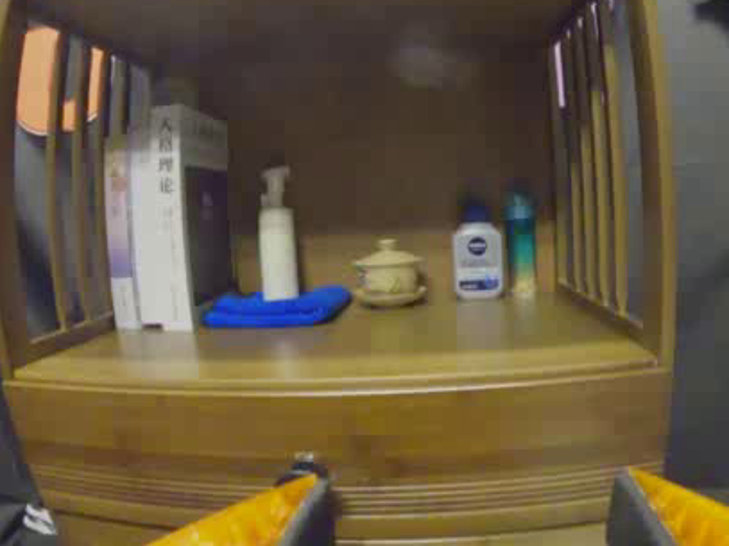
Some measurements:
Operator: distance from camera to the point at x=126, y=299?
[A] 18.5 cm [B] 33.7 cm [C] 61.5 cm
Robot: C
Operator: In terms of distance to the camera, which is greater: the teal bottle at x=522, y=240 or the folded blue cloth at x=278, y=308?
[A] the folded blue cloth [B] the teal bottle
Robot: B
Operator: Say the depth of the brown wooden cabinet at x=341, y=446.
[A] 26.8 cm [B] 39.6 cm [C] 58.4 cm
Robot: B
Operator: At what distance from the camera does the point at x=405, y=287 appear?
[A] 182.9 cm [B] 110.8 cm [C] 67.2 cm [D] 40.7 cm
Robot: C
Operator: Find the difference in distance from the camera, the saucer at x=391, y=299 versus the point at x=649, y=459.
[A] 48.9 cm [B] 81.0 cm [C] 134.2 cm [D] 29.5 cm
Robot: D
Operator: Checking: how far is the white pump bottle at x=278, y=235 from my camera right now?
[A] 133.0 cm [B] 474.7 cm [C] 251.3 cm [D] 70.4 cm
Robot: D
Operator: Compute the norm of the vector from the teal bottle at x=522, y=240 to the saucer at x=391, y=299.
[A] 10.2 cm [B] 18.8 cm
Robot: B
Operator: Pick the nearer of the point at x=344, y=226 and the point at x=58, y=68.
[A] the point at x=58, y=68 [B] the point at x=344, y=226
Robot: A
